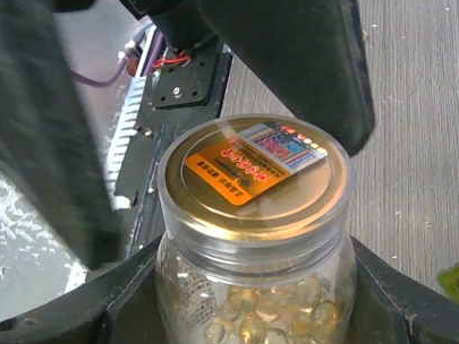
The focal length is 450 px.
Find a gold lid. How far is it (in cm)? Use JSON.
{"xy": [298, 205], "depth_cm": 8.3}
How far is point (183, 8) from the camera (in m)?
0.453
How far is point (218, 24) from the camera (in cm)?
13.4
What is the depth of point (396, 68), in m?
0.392
